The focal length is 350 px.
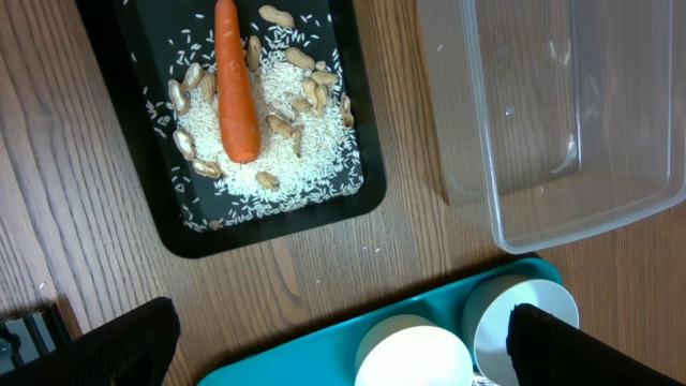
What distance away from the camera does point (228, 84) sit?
26.7 centimetres

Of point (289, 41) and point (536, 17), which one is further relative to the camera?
point (536, 17)

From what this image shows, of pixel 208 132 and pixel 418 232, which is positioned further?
pixel 418 232

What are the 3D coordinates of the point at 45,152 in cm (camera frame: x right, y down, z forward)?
(-23.8, -3.2, 27.4)

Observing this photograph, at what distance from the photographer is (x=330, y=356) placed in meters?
0.356

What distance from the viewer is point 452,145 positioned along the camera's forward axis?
1.013 feet

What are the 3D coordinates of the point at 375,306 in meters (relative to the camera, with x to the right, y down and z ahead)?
(0.032, 0.116, 0.360)

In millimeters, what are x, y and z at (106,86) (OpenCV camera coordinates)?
(-167, -75, 242)

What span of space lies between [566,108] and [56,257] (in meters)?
0.500

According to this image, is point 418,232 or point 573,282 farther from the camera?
point 573,282

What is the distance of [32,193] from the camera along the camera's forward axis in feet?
0.910

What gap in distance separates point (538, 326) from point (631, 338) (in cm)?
50.8

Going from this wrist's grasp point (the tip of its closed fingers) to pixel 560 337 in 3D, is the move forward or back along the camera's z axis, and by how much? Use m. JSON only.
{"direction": "back", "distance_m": 0.021}

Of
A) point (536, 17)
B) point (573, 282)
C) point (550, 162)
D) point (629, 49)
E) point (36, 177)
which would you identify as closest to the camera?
point (36, 177)

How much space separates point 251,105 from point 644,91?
1.095 ft

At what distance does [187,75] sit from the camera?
27.8 cm

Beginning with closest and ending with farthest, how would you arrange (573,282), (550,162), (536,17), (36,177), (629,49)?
(36,177) → (629,49) → (536,17) → (550,162) → (573,282)

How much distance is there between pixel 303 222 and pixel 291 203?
2.3 centimetres

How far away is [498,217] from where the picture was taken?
25.4cm

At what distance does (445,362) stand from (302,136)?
0.250 metres

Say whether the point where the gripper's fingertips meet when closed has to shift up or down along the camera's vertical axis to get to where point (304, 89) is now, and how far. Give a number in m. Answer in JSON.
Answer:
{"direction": "up", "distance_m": 0.122}

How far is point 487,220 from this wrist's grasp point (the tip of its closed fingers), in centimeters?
20.7

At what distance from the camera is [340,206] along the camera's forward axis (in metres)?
0.323

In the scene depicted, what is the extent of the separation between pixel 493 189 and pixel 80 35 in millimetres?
331

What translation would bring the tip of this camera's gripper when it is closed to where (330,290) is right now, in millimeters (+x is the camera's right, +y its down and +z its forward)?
(-13, 62, 251)

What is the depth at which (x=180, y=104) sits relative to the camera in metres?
0.280

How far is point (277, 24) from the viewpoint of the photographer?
286mm
